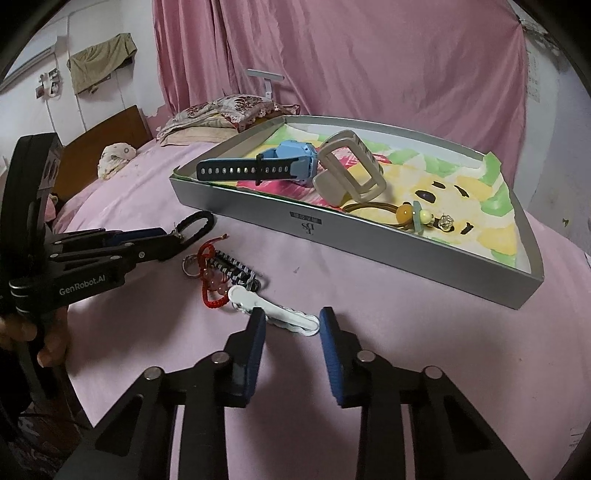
| the white hair clip at <273, 310> range from camera | 12.3 cm |
| true distance the spot at pixel <370, 125> to the spot at pixel <312, 391> | 35.0 cm |
| range to the spot at pixel <453, 377> | 8.9 cm |
| the spot at pixel <447, 351> z-depth | 10.1 cm |
| sensor-to-spot at pixel <296, 113> distance | 110.3 cm |
| 3D dist the spot at pixel <296, 113> to the white hair clip at <273, 310> | 129.3 cm |
